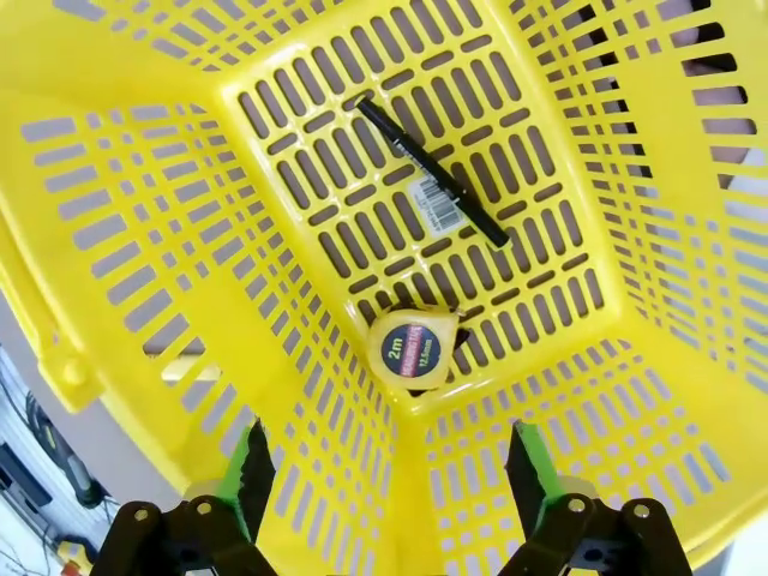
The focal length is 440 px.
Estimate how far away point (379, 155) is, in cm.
26.3
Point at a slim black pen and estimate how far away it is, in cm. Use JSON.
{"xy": [393, 132], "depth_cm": 24.6}
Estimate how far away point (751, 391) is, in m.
0.162
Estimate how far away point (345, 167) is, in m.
0.265
